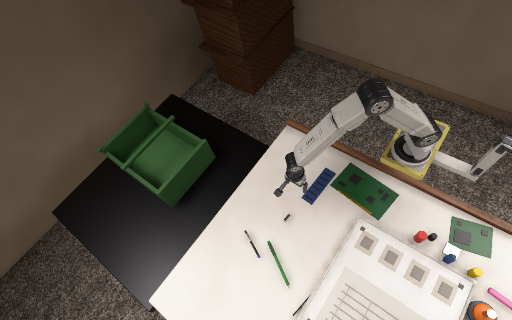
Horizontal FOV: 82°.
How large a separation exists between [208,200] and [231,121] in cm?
120.0

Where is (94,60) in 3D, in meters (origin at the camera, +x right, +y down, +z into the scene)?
(-1.104, -0.680, 2.030)

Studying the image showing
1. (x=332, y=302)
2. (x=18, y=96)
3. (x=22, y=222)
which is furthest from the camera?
(x=22, y=222)

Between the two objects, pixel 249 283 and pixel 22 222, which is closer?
pixel 249 283

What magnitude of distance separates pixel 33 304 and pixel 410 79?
331.8 cm

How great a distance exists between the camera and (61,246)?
227.6 cm

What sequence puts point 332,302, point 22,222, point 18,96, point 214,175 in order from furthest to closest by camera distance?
point 22,222
point 18,96
point 214,175
point 332,302

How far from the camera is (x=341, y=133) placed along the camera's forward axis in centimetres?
86.5

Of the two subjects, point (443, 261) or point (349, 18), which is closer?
point (443, 261)

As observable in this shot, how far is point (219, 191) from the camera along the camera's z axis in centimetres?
157.3

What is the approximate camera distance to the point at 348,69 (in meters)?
2.712

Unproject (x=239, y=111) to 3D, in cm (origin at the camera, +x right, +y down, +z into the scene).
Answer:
(-14.8, -43.5, 266.4)

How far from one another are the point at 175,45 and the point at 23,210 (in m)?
1.702

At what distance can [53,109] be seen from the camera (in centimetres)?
196.2

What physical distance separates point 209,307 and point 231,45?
184.9 centimetres

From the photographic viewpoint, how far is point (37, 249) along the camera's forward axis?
2.295 m

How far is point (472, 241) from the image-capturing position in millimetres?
1188

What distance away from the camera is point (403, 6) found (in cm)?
204.3

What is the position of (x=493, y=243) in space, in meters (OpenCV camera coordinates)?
(0.940, 0.331, 1.176)

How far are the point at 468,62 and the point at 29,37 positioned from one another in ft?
9.133

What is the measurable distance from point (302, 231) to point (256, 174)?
36.2 cm

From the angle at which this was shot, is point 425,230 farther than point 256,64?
No

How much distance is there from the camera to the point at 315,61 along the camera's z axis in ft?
9.264
